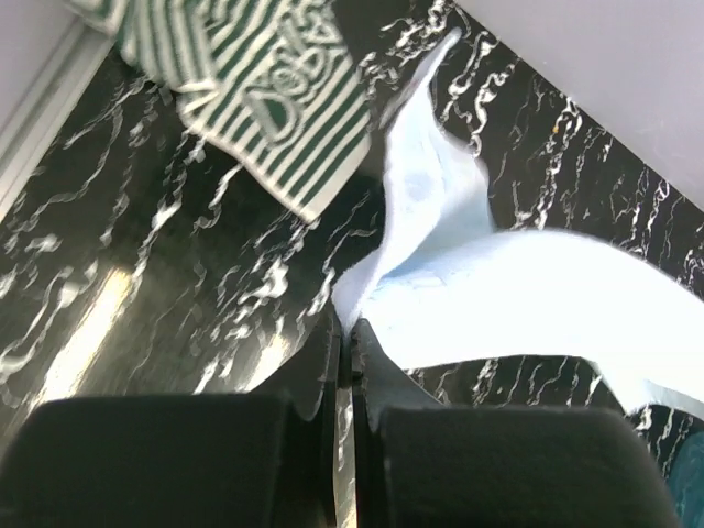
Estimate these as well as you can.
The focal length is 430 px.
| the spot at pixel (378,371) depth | 9.1 cm |
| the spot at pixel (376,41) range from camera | 49.2 cm |
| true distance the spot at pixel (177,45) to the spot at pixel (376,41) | 22.4 cm |
